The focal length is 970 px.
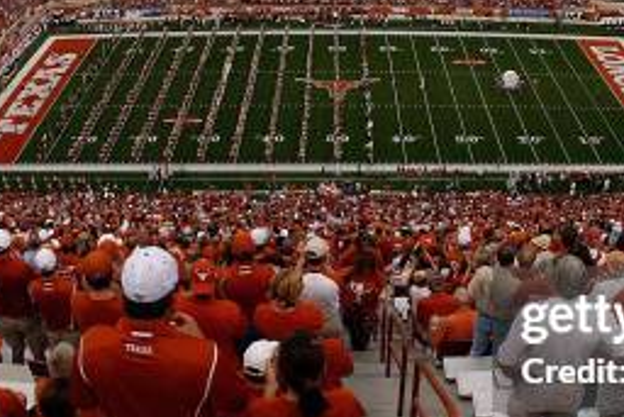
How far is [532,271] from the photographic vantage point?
708cm

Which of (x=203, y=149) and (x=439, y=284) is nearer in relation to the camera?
(x=439, y=284)

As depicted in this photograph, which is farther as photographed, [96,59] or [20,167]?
[96,59]

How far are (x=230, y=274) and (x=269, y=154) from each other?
21.9 meters

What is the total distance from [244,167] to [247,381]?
23300 millimetres

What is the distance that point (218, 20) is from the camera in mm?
39786

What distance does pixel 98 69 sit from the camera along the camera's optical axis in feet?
114

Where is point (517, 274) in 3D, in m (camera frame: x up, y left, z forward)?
(-0.49, -1.53, 7.12)

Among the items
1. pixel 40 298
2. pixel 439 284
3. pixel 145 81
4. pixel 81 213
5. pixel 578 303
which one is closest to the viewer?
pixel 578 303

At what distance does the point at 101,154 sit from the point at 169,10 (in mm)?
13167

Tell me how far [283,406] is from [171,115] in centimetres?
2768

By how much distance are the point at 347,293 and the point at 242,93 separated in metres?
24.5

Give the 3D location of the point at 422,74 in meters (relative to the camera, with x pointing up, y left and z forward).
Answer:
(4.82, -3.99, 34.44)

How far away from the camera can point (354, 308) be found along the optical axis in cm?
898

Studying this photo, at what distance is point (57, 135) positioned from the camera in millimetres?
30130

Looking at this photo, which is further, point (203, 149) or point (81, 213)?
point (203, 149)

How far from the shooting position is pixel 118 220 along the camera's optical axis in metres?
16.6

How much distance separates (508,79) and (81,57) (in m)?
15.6

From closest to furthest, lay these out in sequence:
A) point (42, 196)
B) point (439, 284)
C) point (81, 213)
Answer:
point (439, 284) < point (81, 213) < point (42, 196)

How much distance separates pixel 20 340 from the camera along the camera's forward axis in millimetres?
8618

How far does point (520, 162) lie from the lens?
92.8 ft

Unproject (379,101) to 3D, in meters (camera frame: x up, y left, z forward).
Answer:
(3.61, -2.26, 32.29)

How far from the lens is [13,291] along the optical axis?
8223 millimetres
